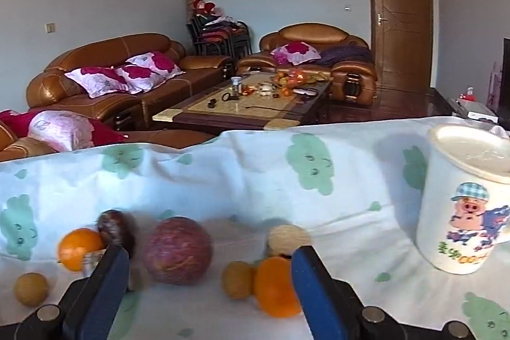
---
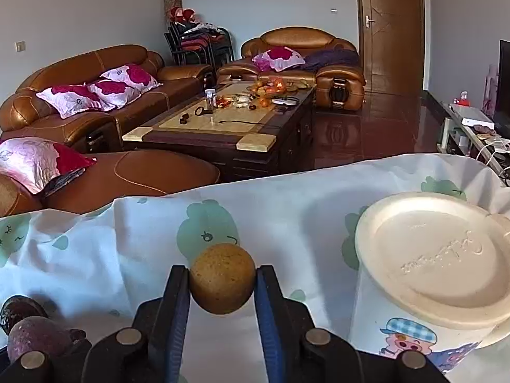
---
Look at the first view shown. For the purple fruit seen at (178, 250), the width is 0.046 m.
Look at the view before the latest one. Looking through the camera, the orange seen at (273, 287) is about 0.178 m away.
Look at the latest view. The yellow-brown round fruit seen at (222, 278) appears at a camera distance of 0.109 m.
